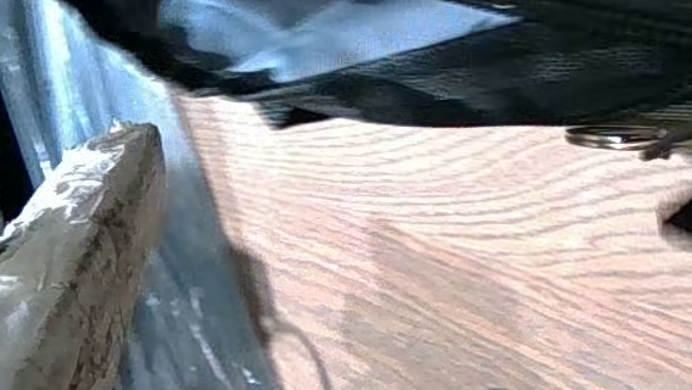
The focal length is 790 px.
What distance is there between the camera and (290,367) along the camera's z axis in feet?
1.844

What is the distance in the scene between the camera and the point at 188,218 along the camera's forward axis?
0.547m

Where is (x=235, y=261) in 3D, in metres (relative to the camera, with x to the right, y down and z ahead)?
(-0.076, 0.047, 0.558)

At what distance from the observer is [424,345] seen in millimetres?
437

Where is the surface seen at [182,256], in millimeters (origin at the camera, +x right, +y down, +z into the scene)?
(-113, 43, 557)

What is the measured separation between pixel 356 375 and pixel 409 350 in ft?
0.220

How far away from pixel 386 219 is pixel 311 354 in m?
0.158

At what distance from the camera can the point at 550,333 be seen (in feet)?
1.185

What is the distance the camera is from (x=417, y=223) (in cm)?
39.9

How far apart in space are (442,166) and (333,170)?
83mm

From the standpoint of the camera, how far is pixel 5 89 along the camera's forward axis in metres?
0.536

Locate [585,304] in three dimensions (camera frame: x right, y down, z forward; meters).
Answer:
(0.105, 0.048, 0.338)

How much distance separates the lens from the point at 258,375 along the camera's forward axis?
58.2cm

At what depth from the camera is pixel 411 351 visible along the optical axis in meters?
0.450

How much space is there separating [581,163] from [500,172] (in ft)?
0.143

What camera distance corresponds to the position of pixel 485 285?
380mm

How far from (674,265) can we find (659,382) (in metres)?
0.060
